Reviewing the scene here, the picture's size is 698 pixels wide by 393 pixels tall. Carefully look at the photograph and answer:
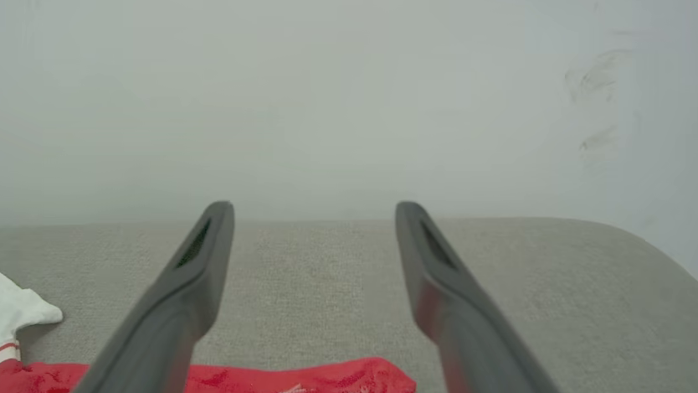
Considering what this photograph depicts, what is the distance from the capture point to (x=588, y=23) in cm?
53.4

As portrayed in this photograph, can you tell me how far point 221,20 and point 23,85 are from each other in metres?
0.32

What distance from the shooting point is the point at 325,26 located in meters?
0.53

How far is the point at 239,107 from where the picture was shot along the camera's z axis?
0.57 meters

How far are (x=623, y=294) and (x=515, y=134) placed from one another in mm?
293

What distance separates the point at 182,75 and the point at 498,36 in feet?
1.39

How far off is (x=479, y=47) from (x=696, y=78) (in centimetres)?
29.7

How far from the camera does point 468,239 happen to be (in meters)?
0.44

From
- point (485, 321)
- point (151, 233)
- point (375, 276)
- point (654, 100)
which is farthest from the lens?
point (654, 100)

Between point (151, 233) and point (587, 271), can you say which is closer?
point (587, 271)

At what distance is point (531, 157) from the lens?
620 millimetres

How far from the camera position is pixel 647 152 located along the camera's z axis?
0.62m

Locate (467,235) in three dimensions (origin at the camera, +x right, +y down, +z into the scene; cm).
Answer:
(12.3, 4.0, 44.3)

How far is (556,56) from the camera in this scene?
55.4 cm

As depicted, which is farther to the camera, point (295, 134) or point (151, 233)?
point (295, 134)

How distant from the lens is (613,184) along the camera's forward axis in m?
0.64

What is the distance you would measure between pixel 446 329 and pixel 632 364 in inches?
11.78

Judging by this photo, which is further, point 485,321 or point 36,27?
point 36,27

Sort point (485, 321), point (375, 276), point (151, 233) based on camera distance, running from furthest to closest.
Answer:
point (151, 233) > point (375, 276) > point (485, 321)

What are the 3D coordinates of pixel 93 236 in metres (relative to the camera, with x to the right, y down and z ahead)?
(-0.296, 0.047, 0.448)

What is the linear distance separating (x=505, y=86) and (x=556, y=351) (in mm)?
375

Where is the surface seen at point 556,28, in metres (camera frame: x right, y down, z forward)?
(0.261, -0.213, 0.536)

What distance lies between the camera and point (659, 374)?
11.49 inches
